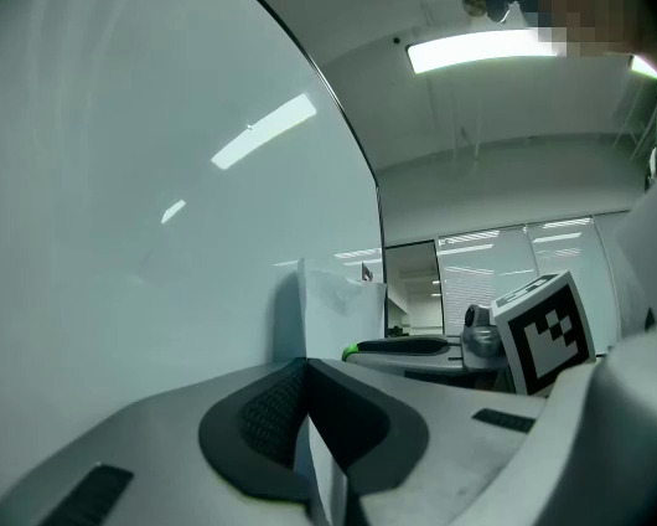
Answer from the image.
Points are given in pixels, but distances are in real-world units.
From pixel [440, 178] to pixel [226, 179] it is 2.975m.
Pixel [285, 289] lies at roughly 0.118m from the camera.
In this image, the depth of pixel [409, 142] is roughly 2.158m.
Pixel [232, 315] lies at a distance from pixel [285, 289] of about 0.045m.
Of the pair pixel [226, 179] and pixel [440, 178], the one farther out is pixel [440, 178].
